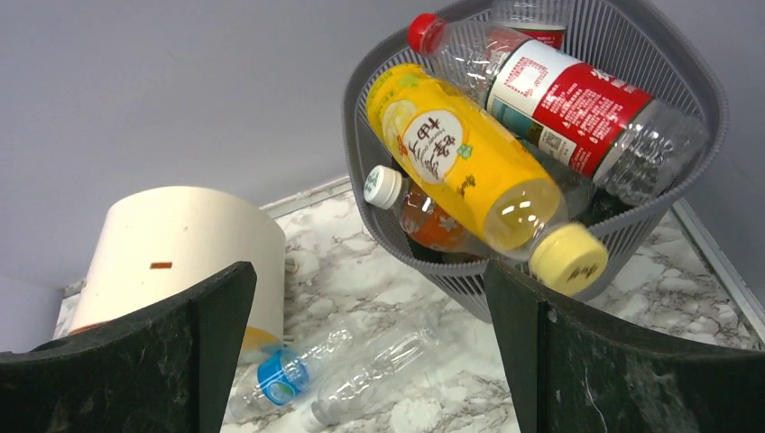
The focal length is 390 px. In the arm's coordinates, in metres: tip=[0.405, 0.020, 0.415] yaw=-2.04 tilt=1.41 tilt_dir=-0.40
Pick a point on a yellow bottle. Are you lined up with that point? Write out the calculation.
Yellow bottle: pixel (460, 155)
Where the gripper would land if lowered vertically: (496, 387)
Gap right in the picture: about 0.034 m (measured parallel to the ground, though from here the point appears left of the landing spot)
Gap up in the picture: about 0.080 m
Picture right, in the arm's axes = (cos(yaw), sin(yaw)) = (cos(-2.04), sin(-2.04)) = (-0.452, -0.892)
Picture up, in the arm's axes = (-sin(yaw), cos(yaw)) = (0.892, -0.452)
Move = gap right * picture right + gap up * picture up = 0.034 * (-0.452, -0.892) + 0.080 * (0.892, -0.452) = (0.056, -0.066) m
Target = tip + move = (0.405, 0.020) + (0.056, -0.066) = (0.461, -0.046) m
Length of the move = sqrt(0.056^2 + (-0.066)^2) = 0.087 m
Lined up (within 0.02 m)? 0.087 >= 0.02, so no
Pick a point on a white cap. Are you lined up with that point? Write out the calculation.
White cap: pixel (383, 182)
Where the gripper would land if lowered vertically: (496, 387)
Gap right in the picture: about -0.027 m
Gap up in the picture: about 0.107 m
Picture right, in the arm's axes = (cos(yaw), sin(yaw)) = (cos(-2.04), sin(-2.04)) = (-0.452, -0.892)
Picture up, in the arm's axes = (-sin(yaw), cos(yaw)) = (0.892, -0.452)
Move = gap right * picture right + gap up * picture up = -0.027 * (-0.452, -0.892) + 0.107 * (0.892, -0.452) = (0.108, -0.024) m
Target = tip + move = (0.405, 0.020) + (0.108, -0.024) = (0.513, -0.004) m
Length of the move = sqrt(0.108^2 + (-0.024)^2) = 0.111 m
Lined up (within 0.02 m)? 0.111 >= 0.02, so no
